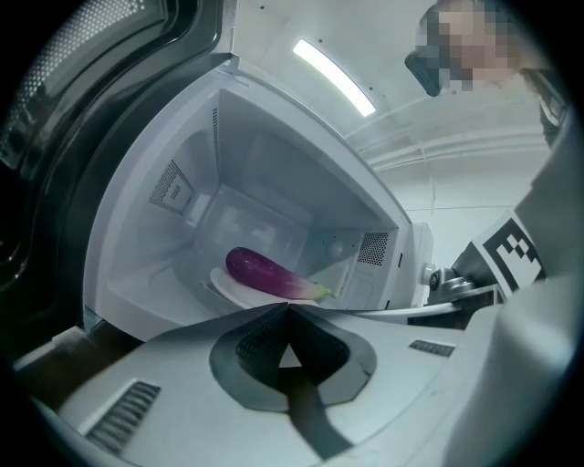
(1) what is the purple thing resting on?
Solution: a white plate
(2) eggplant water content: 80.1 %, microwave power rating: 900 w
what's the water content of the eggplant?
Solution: 80.1 %
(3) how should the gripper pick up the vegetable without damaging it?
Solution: grip gently around the middle
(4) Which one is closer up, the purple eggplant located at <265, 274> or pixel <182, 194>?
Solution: the purple eggplant located at <265, 274>
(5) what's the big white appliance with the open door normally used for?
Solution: heating up food
